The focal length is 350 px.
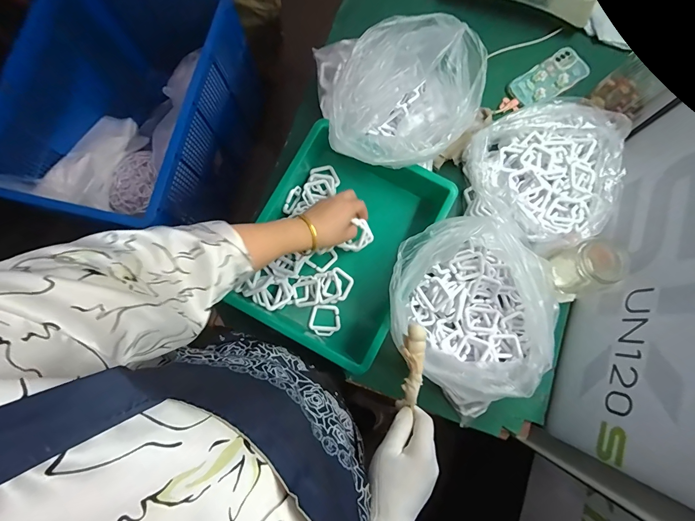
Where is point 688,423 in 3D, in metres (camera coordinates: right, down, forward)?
(0.374, 0.179, 0.379)

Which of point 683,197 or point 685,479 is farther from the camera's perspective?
point 683,197

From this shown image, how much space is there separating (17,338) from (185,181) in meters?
1.039

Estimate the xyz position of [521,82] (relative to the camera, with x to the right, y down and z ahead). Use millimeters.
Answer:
(346, -356, 689)

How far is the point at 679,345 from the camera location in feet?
1.368

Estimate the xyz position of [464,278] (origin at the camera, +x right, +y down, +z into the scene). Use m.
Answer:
(0.193, 0.029, 0.572)

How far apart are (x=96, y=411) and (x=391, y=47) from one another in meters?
0.590

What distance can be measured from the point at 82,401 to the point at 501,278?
56.7 cm

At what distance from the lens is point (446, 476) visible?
1.221 meters

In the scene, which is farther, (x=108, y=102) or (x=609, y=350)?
(x=108, y=102)

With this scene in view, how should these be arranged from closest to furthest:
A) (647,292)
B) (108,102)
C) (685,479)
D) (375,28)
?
(685,479) < (647,292) < (375,28) < (108,102)

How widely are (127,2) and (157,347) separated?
140.0 cm

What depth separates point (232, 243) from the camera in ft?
1.305

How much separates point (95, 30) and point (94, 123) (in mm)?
320

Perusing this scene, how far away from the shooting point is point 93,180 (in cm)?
123.8

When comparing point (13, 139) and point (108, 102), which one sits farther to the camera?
point (108, 102)

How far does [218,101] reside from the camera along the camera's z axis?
1249mm

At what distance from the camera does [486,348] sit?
1.774 feet

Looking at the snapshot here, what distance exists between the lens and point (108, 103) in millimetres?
1376

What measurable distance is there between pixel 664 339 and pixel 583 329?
0.503ft

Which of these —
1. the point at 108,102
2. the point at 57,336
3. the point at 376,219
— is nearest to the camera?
the point at 57,336

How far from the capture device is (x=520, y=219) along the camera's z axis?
57.2 cm

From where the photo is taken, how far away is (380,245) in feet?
2.313
